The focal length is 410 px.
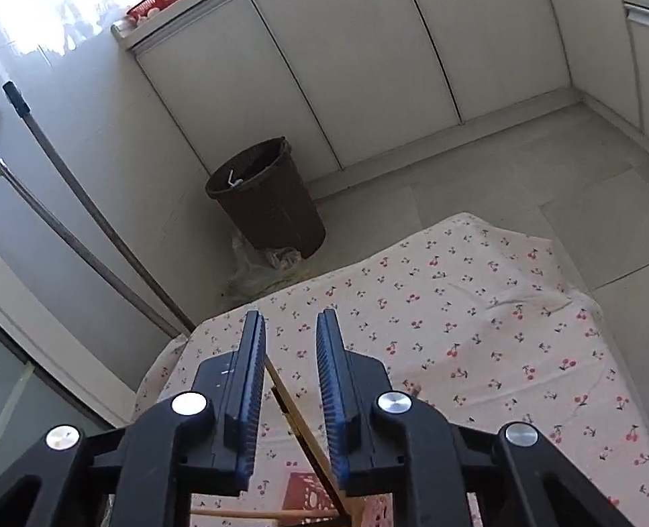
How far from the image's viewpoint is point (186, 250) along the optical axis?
107.5cm

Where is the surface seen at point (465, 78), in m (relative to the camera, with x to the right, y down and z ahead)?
(0.425, -0.530, 1.079)

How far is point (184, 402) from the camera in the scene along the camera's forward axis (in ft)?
0.256

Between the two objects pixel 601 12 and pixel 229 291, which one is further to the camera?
pixel 229 291

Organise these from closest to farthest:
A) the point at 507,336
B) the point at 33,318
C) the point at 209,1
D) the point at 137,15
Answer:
1. the point at 507,336
2. the point at 33,318
3. the point at 209,1
4. the point at 137,15

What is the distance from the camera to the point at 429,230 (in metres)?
0.610

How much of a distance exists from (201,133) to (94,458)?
1282 millimetres

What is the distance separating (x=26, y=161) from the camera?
62.5 centimetres

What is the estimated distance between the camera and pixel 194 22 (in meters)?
0.986

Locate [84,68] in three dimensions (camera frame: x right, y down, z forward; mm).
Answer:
(-606, -488, 838)

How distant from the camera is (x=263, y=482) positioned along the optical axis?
415 mm

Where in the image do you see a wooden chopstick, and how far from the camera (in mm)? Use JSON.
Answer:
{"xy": [294, 415], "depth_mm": 283}

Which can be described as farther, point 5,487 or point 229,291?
point 229,291

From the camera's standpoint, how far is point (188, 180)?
1184 mm

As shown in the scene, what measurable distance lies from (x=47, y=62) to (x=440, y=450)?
1041 mm

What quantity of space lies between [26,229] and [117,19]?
826mm

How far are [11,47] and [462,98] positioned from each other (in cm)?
120.5

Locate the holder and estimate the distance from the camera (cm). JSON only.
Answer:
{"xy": [368, 525], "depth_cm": 24.9}

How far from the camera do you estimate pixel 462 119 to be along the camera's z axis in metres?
1.169
